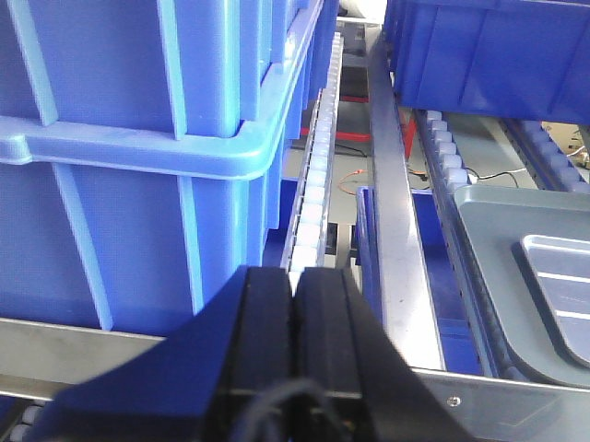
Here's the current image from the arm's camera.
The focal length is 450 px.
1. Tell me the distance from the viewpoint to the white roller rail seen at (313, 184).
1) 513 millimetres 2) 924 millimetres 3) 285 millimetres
1) 513 millimetres
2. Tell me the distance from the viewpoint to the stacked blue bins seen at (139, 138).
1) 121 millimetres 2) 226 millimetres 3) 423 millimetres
2) 226 millimetres
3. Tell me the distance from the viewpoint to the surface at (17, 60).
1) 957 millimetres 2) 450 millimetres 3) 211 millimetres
3) 211 millimetres
